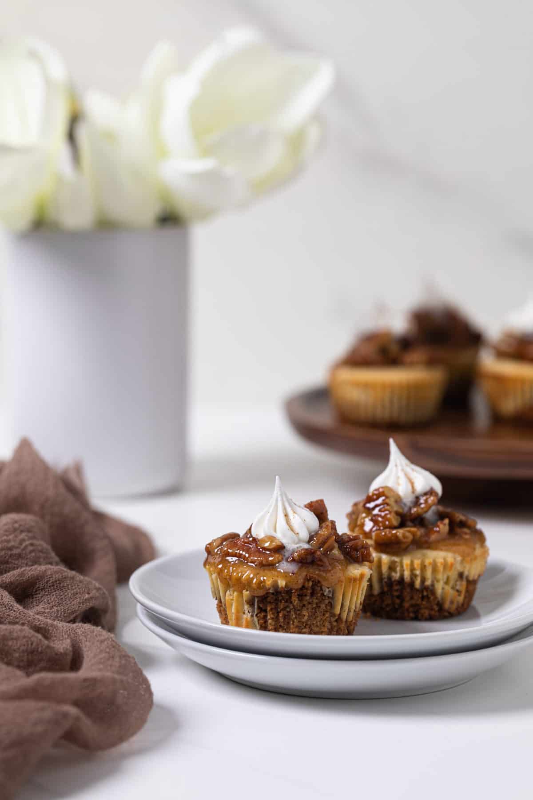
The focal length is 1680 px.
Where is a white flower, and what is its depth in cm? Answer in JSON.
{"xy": [229, 119], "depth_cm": 97.1}
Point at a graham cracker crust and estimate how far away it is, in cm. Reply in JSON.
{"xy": [296, 611], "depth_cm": 65.2}
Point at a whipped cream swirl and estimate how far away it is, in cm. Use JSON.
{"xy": [405, 477], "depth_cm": 71.8}
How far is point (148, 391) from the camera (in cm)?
98.0
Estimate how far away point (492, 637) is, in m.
0.634
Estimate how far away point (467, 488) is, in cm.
92.5
